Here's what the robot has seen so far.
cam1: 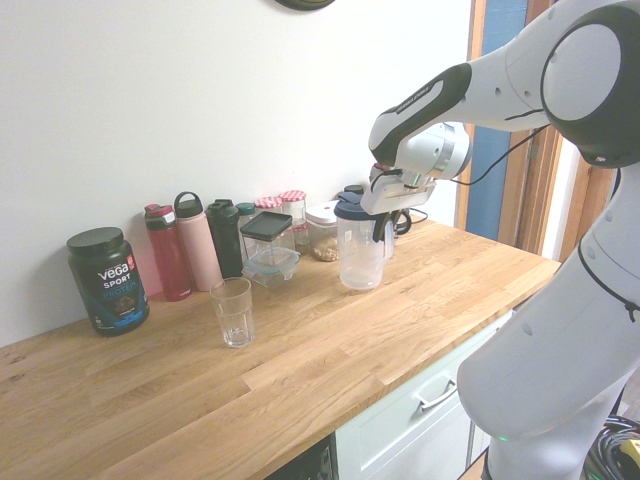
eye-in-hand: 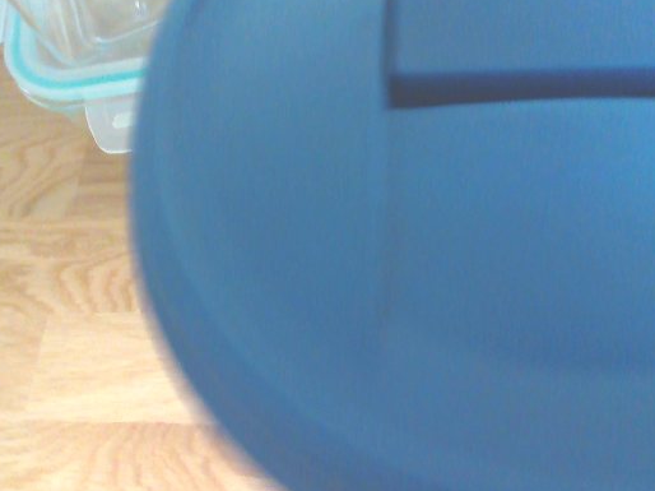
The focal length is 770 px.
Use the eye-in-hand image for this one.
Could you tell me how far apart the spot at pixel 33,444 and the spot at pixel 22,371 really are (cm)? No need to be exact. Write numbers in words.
Three centimetres
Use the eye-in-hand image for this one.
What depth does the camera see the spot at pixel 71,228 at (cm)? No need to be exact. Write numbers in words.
Thirty-eight centimetres
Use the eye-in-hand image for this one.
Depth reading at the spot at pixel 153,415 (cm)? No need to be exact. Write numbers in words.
Thirty-four centimetres
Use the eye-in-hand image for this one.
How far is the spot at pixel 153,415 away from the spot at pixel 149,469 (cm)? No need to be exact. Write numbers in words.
Two centimetres
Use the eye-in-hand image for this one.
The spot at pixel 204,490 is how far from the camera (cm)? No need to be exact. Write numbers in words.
Thirty-two centimetres
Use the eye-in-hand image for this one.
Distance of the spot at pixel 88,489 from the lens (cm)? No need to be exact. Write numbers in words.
Thirty-three centimetres
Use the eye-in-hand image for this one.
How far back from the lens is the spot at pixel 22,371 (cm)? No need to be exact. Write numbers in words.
Thirty-five centimetres
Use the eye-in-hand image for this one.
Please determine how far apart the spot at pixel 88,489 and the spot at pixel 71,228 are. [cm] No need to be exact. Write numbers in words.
Thirteen centimetres
